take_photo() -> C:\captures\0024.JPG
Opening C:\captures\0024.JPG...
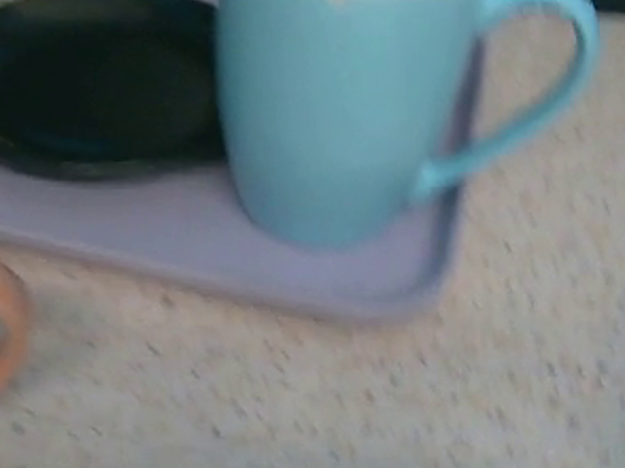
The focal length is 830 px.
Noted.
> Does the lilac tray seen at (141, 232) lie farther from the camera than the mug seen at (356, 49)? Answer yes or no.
yes
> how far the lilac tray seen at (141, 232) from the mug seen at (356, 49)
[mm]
109 mm
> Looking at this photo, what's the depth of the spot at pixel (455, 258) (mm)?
311 mm
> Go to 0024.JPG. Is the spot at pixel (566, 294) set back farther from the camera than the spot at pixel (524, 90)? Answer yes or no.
no
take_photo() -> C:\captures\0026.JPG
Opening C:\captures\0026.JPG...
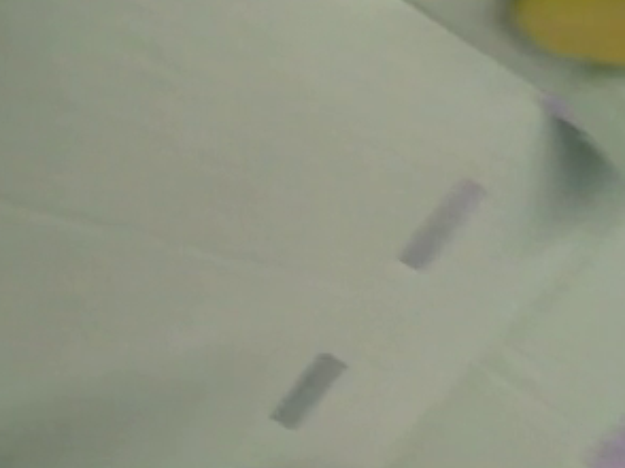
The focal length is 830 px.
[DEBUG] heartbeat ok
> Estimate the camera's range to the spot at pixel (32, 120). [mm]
101 mm
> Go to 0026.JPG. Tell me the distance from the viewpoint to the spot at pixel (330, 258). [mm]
150 mm
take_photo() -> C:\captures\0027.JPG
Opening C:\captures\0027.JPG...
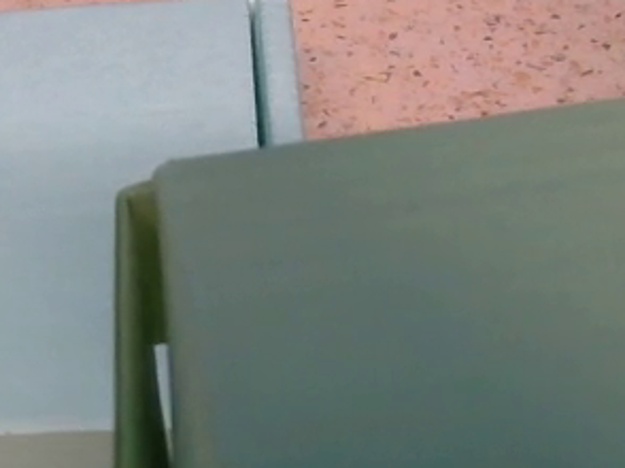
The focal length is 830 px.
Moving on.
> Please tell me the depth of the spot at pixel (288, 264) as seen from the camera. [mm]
71 mm
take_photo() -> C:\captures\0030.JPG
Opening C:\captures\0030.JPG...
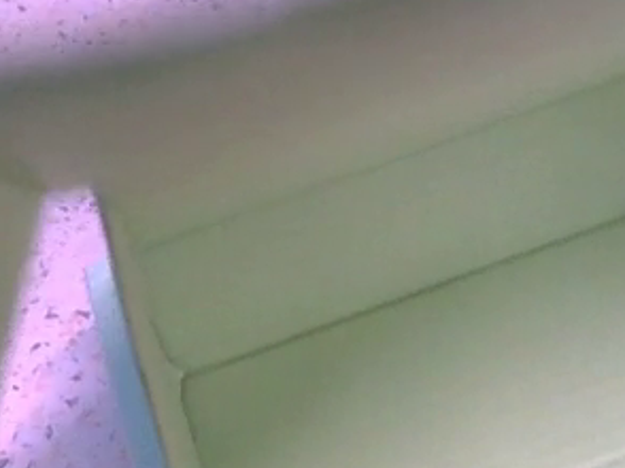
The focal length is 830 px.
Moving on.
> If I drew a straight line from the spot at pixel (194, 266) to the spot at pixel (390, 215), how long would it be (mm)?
41 mm
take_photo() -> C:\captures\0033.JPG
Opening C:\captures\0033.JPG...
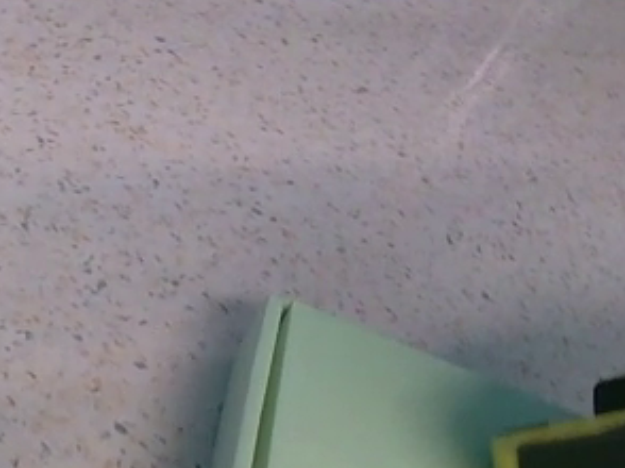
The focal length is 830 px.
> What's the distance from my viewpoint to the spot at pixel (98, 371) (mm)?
272 mm
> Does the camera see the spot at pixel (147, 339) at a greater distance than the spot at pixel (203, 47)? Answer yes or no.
no
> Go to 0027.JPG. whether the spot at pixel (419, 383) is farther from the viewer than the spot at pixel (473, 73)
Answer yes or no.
no
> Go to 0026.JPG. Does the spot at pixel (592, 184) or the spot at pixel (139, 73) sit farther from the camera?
the spot at pixel (592, 184)
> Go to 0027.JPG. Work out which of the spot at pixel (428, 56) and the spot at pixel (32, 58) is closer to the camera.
the spot at pixel (32, 58)
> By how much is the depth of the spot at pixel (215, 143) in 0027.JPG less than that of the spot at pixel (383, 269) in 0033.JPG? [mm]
222 mm
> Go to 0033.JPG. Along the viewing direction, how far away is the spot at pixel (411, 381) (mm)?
278 mm
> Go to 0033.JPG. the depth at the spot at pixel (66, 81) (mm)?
352 mm
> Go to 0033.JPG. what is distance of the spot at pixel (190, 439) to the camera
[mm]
272 mm
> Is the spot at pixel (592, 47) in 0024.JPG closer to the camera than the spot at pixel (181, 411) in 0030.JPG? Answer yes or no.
no
